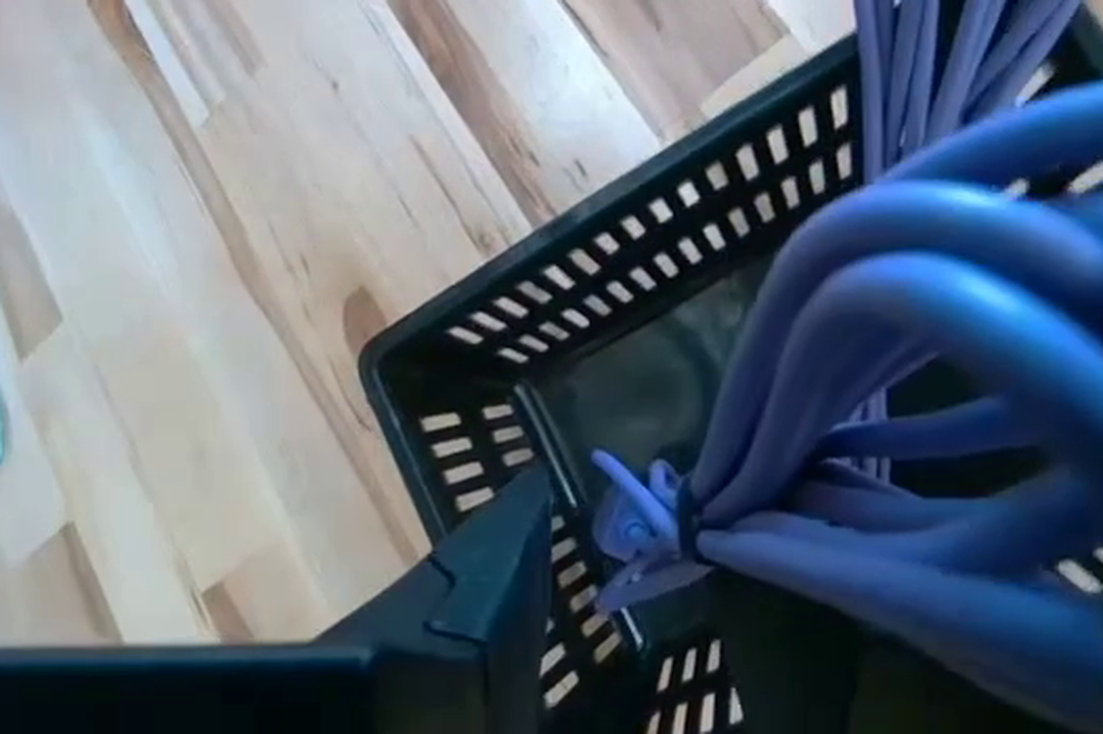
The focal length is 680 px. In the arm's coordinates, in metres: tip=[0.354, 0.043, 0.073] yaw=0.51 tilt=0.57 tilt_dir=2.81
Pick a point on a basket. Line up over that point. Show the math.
Basket: pixel (577, 315)
Spot straight below the gripper: (728, 462)
Error right in the image ~ -0.034 m
Error up in the image ~ 0.039 m
Image right, in the arm's axes = (cos(yaw), sin(yaw)) = (cos(0.51), sin(0.51)) = (0.873, 0.488)
Image up, in the arm's axes = (-sin(yaw), cos(yaw)) = (-0.488, 0.873)
Move = error right * image right + error up * image up = -0.034 * (0.873, 0.488) + 0.039 * (-0.488, 0.873) = (-0.049, 0.017) m
New position = tip + move = (0.354, 0.043) + (-0.049, 0.017) = (0.305, 0.060) m
Distance to move = sqrt((-0.049)**2 + 0.017**2) = 0.052 m
Lined up already (within 0.02 m)? 0.052 >= 0.02, so no
